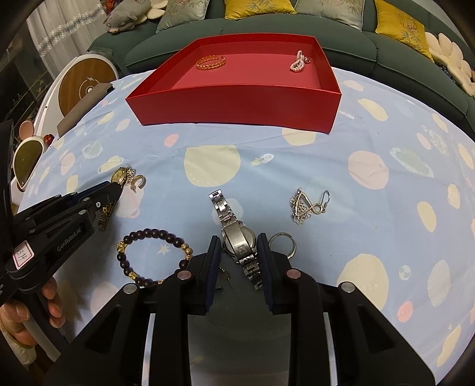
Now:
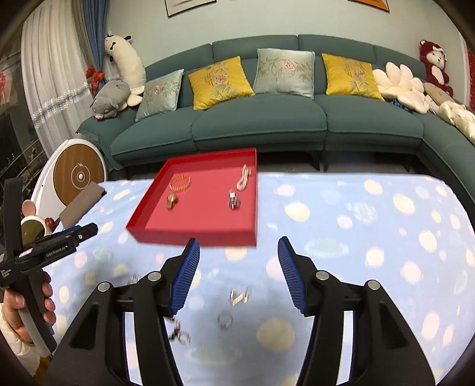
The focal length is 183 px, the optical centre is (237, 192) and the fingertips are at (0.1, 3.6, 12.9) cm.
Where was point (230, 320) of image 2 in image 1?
[291, 247]
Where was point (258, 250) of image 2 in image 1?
[332, 138]
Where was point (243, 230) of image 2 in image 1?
[322, 93]
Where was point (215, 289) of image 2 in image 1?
[266, 187]
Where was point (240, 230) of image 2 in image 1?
[317, 92]
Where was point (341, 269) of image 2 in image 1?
[430, 195]
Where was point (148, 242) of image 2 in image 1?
[158, 123]
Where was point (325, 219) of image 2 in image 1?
[404, 129]
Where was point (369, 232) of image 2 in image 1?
[446, 166]
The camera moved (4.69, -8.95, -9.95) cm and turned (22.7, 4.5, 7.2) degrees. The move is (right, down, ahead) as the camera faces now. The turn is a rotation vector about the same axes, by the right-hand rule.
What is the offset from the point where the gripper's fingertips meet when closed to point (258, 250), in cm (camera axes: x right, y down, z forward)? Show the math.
Match in image 1: (332, 138)
Lens distortion: too large to triangulate
Estimated depth ≈ 28.1 cm
Right of the camera ≈ 3.3 cm
Down from the camera ≈ 9.2 cm
From the fingertips = (right, down, depth) − fingertips = (3.3, 9.2, 28.1) − (0.1, 3.6, 12.9) = (3.2, 5.6, 15.2) cm
Is that point where the fingertips would close? no
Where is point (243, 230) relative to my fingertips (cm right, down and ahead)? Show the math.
Match in image 1: (322, 93)
Lens distortion: too large to triangulate
Estimated depth ≈ 25.5 cm
Right of the camera = (x − centre x) × depth / focal length = (243 − 237) × 25.5 / 183 = 0.8 cm
Down from the camera = (y − centre y) × depth / focal length = (230 − 192) × 25.5 / 183 = 5.3 cm
From the fingertips = (right, down, depth) − fingertips = (0.8, 5.3, 25.5) − (0.1, 3.6, 12.9) = (0.7, 1.7, 12.6) cm
Is that point where the fingertips would close? no
